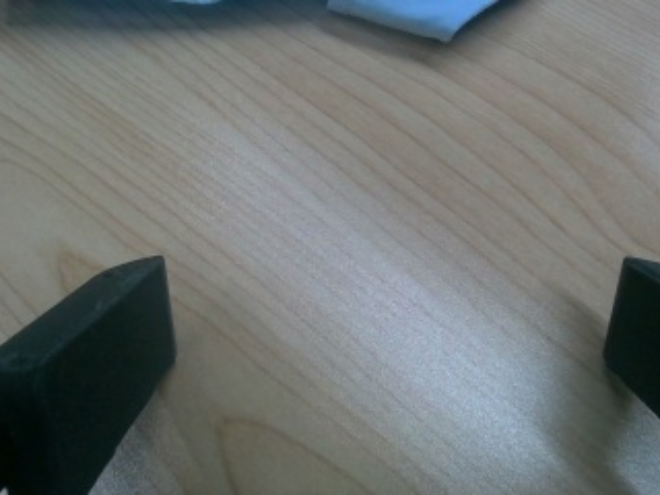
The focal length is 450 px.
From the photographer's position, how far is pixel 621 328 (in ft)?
0.257

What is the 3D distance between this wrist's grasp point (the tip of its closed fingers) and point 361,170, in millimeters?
28

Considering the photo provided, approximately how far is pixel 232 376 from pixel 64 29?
0.422 feet

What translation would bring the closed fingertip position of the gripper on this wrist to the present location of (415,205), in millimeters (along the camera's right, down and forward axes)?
(8, -17, 1)

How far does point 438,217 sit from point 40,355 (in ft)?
0.282

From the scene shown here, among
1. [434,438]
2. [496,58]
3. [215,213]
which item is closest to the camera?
[434,438]

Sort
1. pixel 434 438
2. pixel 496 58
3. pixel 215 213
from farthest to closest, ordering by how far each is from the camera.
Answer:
pixel 496 58, pixel 215 213, pixel 434 438

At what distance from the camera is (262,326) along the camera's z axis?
0.329 ft

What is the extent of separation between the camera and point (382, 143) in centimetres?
12.2

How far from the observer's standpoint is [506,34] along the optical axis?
0.140m

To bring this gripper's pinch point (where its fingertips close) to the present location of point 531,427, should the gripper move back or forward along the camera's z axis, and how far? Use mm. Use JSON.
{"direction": "back", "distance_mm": 23}

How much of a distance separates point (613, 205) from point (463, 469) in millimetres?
75

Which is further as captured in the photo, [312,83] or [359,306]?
[312,83]

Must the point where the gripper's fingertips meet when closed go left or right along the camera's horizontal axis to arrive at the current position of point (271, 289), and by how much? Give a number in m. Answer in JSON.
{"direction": "left", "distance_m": 0.027}

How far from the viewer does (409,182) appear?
0.116 m

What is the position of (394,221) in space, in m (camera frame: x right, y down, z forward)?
(0.016, -0.006, 0.111)

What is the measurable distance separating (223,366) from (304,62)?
0.092 m

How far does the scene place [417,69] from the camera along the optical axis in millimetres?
134

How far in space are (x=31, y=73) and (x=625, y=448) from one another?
0.603ft

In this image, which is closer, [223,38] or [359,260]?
[359,260]

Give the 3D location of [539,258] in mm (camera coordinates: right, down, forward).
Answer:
(50, 3, 105)

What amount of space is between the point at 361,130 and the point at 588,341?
0.252 ft

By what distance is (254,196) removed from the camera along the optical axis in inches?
4.56

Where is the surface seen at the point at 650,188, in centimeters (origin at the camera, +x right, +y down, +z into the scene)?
(8.4, -1.5, 11.3)

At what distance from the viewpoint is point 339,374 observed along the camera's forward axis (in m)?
0.095

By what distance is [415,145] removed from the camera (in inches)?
4.77

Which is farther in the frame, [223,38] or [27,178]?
[223,38]
